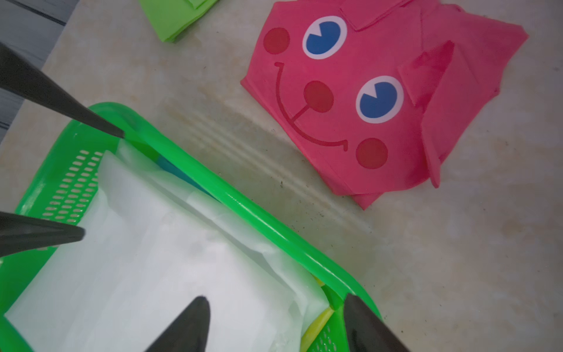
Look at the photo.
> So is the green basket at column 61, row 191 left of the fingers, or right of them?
Left for the green basket at column 61, row 191.
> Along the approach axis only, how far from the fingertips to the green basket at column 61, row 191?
14 cm from the fingertips.
